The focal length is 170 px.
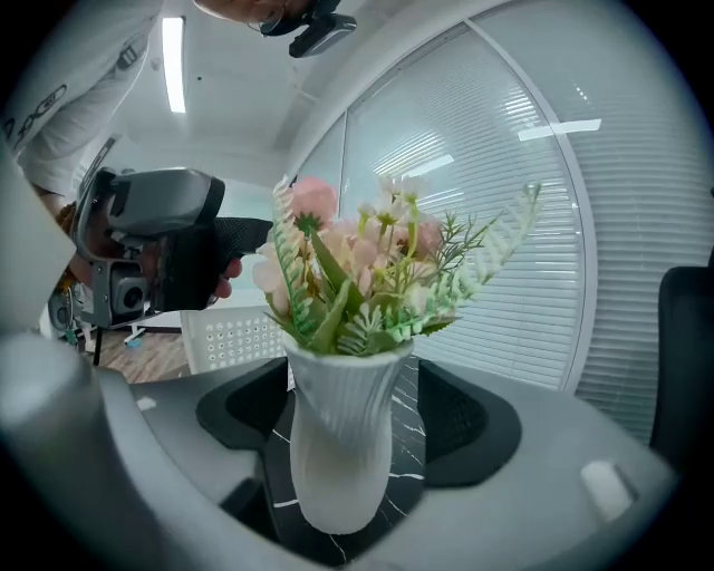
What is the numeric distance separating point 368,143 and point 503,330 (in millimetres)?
1189

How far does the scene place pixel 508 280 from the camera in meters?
0.383

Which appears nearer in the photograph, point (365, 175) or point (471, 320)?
point (471, 320)

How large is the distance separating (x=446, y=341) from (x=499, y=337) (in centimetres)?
17.8

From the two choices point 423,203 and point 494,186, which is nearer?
point 494,186

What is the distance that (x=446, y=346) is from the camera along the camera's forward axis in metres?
0.530

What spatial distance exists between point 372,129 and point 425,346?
126.6 cm

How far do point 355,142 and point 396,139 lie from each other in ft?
1.458

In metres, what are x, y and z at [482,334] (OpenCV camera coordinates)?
(0.393, 0.159, 0.436)

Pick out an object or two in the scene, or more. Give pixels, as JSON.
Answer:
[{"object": "ribbed white vase", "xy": [346, 445]}]

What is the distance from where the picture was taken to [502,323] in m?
0.390

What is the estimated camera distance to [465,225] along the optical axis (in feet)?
1.588

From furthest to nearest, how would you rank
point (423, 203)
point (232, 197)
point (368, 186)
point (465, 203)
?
point (232, 197), point (368, 186), point (423, 203), point (465, 203)

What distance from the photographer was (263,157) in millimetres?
2560

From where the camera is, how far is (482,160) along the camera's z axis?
0.409 m

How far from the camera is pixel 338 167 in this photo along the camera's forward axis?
3.757ft

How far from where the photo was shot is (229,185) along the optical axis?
7.520 ft

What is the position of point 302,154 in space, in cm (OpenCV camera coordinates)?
(-70.3, -171.5, 187.7)
